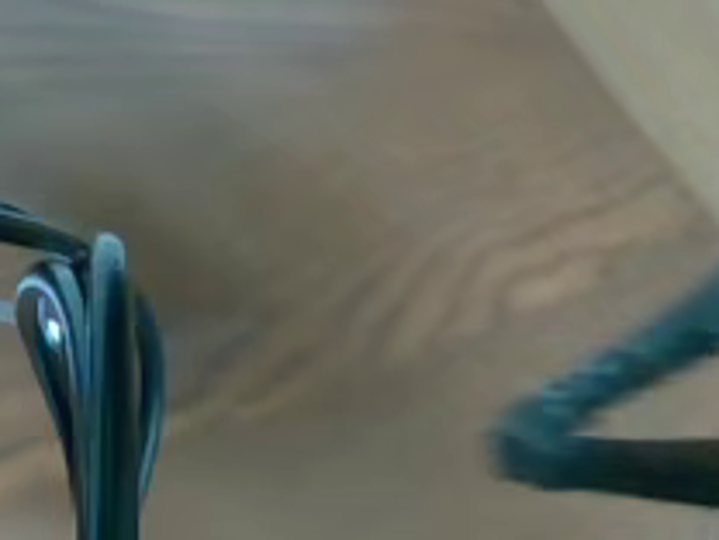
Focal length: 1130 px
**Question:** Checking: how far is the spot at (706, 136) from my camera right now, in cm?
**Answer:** approximately 88.9 centimeters

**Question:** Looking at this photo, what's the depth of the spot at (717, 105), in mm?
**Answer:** approximately 879 millimeters

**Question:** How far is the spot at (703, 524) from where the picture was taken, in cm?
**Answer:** approximately 67.5 centimeters

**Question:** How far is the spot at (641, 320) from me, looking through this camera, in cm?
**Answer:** approximately 76.1 centimeters

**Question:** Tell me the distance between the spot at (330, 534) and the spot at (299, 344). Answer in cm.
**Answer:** approximately 10.0 centimeters

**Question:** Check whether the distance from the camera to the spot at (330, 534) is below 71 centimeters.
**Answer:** yes

